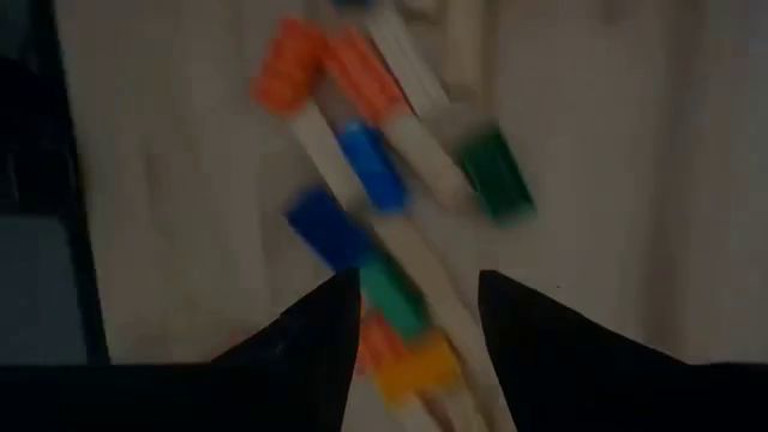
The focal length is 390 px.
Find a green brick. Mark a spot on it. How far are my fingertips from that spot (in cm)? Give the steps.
Where the fingertips would meet: pixel (423, 284), depth ~ 10.9 cm
Green brick: pixel (486, 160), depth ~ 28.7 cm
Forward = object depth - fingertip depth = 28.7 - 10.9 = 17.8 cm
Right of the fingertips ~ 6.4 cm
Down from the fingertips ~ -6.1 cm
Distance = sqrt(forward**2 + right**2 + down**2) = sqrt(17.8**2 + 6.4**2 + (-6.1)**2) = 19.9 cm
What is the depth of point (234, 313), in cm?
33.3
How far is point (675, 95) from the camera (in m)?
0.28
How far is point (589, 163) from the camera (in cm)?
29.4
